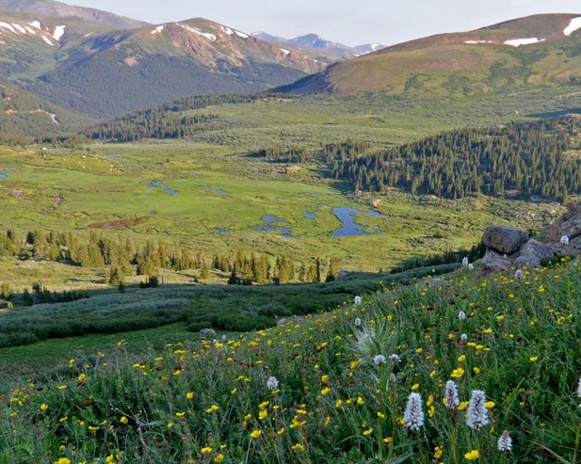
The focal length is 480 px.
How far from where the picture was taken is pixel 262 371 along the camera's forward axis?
640cm

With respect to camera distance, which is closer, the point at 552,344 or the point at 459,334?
the point at 552,344

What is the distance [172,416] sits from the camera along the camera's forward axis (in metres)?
5.20

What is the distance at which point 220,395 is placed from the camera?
604 centimetres

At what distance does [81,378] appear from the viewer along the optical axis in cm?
706

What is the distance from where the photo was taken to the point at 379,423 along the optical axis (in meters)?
3.75

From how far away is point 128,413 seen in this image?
629cm

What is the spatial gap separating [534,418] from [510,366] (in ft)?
3.68

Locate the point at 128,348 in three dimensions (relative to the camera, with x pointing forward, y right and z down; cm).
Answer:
(2744, -914, 656)

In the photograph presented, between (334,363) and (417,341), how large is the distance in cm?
119

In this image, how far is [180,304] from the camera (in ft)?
173

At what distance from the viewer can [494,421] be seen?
3910mm

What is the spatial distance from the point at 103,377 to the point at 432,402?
4760 millimetres

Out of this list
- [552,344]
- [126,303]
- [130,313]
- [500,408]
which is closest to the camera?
[500,408]

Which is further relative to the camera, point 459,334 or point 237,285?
point 237,285

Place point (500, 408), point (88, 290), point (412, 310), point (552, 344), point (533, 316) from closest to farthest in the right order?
point (500, 408) → point (552, 344) → point (533, 316) → point (412, 310) → point (88, 290)

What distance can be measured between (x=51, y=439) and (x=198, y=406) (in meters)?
1.62

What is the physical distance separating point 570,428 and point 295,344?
5.35m

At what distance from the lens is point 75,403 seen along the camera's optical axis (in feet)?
21.9

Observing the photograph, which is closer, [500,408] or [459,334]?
[500,408]

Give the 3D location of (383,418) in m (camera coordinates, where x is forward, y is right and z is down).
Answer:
(4.03, 0.75, 1.51)

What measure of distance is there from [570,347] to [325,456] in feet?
9.07

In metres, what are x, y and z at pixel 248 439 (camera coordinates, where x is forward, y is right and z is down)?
(4.88, -0.42, 2.04)
